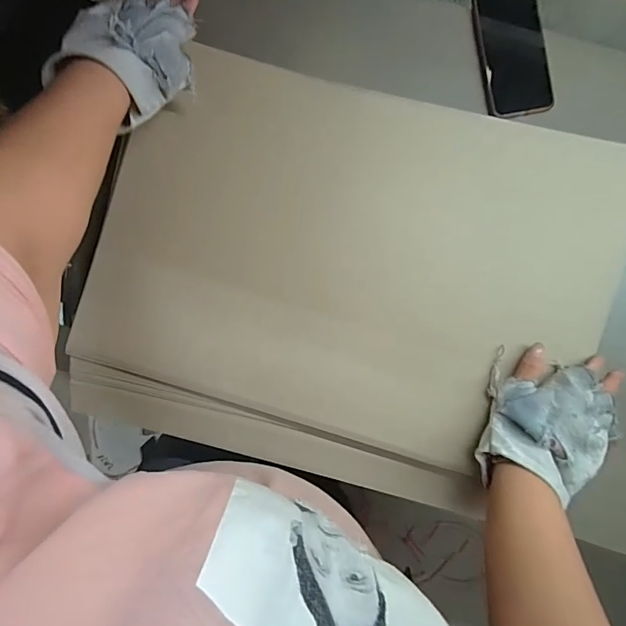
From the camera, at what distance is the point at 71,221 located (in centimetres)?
29.0

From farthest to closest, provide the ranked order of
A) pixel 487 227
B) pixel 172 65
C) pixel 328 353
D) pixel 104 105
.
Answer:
pixel 328 353, pixel 487 227, pixel 172 65, pixel 104 105

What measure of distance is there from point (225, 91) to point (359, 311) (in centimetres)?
33.9

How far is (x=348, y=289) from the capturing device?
608mm

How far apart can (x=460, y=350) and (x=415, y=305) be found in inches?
3.12

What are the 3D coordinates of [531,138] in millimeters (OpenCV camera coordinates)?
(252, -206, 504)

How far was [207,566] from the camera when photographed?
7.60 inches

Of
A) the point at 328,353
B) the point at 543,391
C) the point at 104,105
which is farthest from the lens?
the point at 328,353

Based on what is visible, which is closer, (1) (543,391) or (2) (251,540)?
(2) (251,540)

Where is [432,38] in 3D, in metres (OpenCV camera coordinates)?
(0.161, -0.373, 0.563)

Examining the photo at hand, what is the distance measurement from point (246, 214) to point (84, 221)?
0.925ft

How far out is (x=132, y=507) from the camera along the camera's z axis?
0.644 ft

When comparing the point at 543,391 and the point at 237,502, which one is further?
the point at 543,391

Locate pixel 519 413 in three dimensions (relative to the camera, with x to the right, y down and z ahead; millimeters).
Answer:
(216, 104, 476)

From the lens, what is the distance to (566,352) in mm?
518

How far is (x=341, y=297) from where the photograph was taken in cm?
61.1

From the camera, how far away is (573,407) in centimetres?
47.2

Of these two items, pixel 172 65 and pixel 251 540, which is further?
pixel 172 65

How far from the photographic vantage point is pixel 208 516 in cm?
21.8

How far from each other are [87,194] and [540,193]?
19.16 inches

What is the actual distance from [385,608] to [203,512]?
111 millimetres

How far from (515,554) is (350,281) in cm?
35.1

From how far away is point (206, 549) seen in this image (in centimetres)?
19.9
